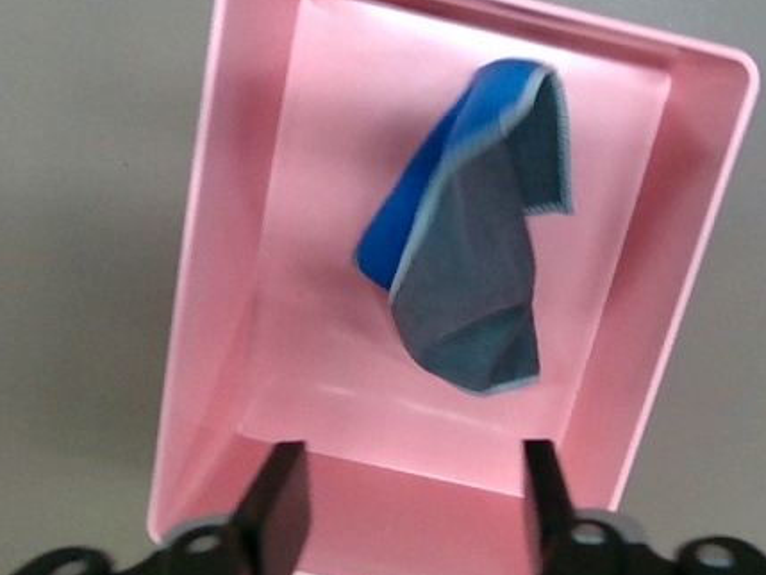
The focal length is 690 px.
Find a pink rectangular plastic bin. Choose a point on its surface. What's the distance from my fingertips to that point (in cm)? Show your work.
Where the fingertips would meet: at (415, 470), depth ≈ 16.4 cm
Pink rectangular plastic bin: at (340, 59), depth ≈ 40.0 cm
Forward = object depth - fingertip depth = 40.0 - 16.4 = 23.6 cm
Right of the fingertips ≈ -5.9 cm
Down from the fingertips ≈ -15.2 cm
Total distance = sqrt(forward^2 + right^2 + down^2) = sqrt(23.6^2 + (-5.9)^2 + (-15.2)^2) = 28.7 cm
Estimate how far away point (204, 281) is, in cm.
35.5
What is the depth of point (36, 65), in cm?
40.9
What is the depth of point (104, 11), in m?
0.400
